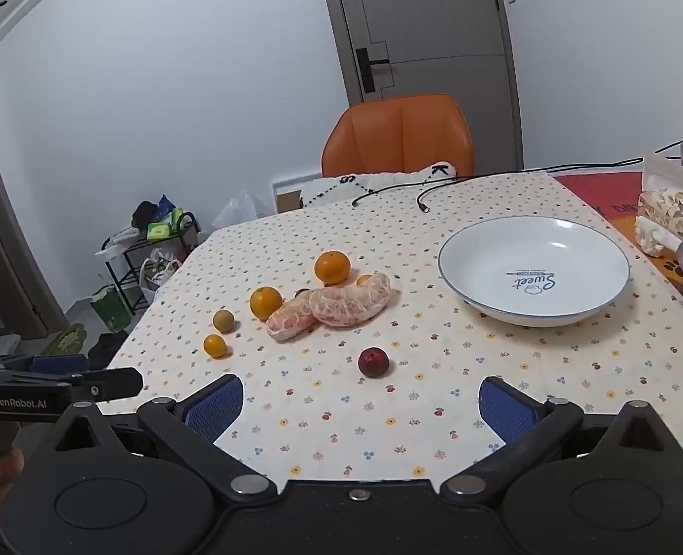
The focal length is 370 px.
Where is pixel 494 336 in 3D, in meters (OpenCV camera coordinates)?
(0.141, 0.053, 0.317)

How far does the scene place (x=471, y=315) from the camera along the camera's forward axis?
351 millimetres

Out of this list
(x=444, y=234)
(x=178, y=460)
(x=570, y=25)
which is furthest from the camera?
(x=570, y=25)

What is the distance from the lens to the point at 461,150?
0.932 metres

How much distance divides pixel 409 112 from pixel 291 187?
996 millimetres

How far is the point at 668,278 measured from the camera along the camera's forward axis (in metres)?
0.305

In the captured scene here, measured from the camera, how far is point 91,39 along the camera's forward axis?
1.493 meters

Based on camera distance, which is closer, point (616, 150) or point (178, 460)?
point (178, 460)

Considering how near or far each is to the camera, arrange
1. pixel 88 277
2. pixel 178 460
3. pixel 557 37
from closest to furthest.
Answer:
pixel 178 460
pixel 557 37
pixel 88 277

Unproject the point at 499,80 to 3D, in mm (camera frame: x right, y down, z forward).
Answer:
(806, -1039, 1604)

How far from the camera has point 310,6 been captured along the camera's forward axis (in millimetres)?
1477

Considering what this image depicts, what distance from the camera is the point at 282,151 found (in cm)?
187.8

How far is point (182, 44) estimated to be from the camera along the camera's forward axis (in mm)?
1568

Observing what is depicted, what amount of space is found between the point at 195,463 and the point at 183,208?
2.230 m

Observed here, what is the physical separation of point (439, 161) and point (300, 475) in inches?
37.74

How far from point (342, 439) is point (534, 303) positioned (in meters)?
0.226

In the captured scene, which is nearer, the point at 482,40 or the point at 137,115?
the point at 482,40

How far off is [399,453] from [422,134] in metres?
0.986

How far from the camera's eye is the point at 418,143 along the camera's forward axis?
105.0 cm

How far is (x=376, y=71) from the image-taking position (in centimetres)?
163.7

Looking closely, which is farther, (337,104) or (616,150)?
(337,104)

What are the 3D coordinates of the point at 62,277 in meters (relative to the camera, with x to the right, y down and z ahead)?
(-2.225, -0.024, 2.324)

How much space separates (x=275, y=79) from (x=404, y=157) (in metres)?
1.022
